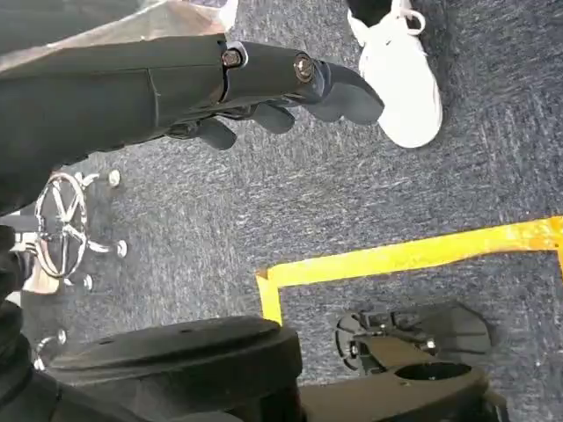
Q: Need depth of the point at (366, 159) from the camera. Answer in mm. Digits only.
A: 637
Q: Depth estimate for the point at (198, 304), please. Answer in mm. Digits only.
A: 842
Q: How far away does the point at (104, 263) sit from the point where this was shot, in mm? Digits only.
A: 1063
